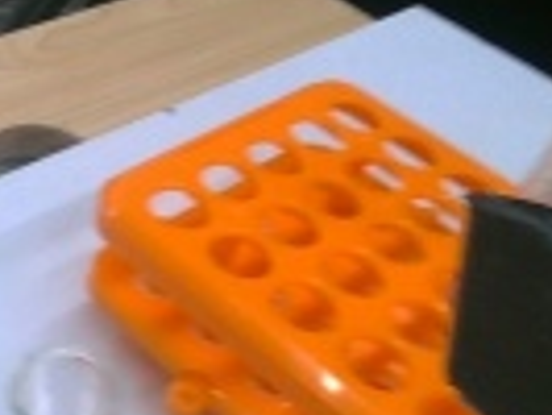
The scene depth at pixel x=97, y=354 is 26.6 cm.
The estimated distance from pixel x=126, y=72 to pixel x=2, y=26 is 132.4 cm.
Of pixel x=251, y=159 and pixel x=317, y=72, the shallower in depth is pixel x=251, y=159.
Pixel x=126, y=72 appears at a camera distance of 42.8 cm.
From the lens, pixel x=234, y=288 is about 23.5 cm away.
Out of pixel x=2, y=26 and pixel x=188, y=47, the one further from the camera is pixel x=2, y=26.
